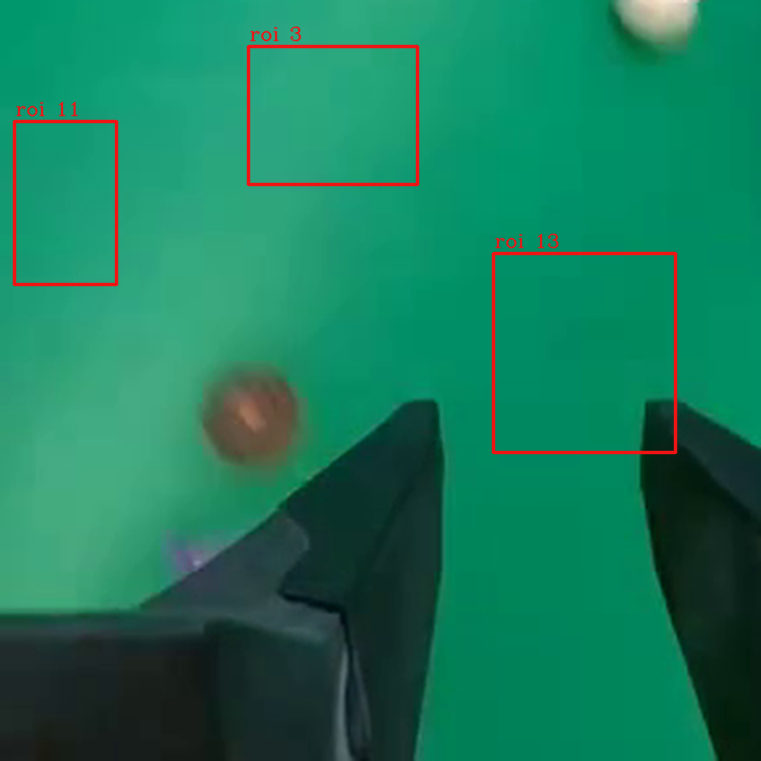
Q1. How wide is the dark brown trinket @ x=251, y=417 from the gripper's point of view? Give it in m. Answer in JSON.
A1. {"value_m": 0.022}

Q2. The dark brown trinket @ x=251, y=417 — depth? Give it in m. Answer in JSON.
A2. {"value_m": 0.200}

